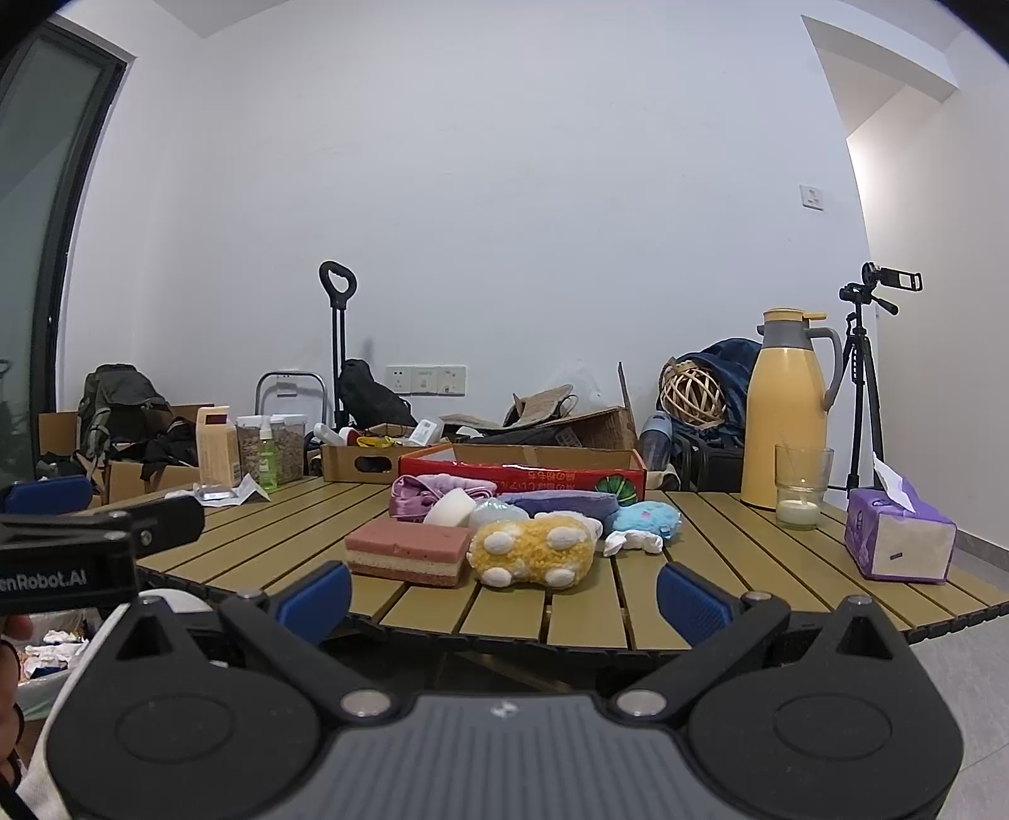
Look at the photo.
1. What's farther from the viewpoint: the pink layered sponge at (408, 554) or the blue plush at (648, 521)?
the blue plush
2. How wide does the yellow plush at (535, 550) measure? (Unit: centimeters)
about 5.5 cm
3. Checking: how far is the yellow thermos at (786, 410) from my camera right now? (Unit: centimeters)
about 59.7 cm
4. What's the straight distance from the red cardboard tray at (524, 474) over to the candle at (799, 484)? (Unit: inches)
about 14.2 in
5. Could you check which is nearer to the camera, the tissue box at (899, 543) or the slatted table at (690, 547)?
the tissue box
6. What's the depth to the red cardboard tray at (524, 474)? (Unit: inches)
about 22.9 in
